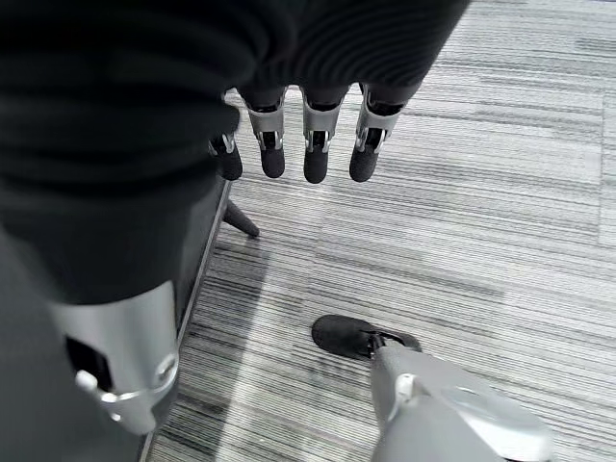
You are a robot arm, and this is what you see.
The spot at pixel (309, 349) has a depth from the camera of 54 centimeters.
The vector from the spot at pixel (516, 161) to the spot at pixel (159, 414) has a length of 67 centimeters.
Between the spot at pixel (159, 414) and the spot at pixel (443, 377), the one lying at greater depth is the spot at pixel (443, 377).
Out of the spot at pixel (516, 161) and the spot at pixel (271, 114), the one further from the camera is the spot at pixel (516, 161).
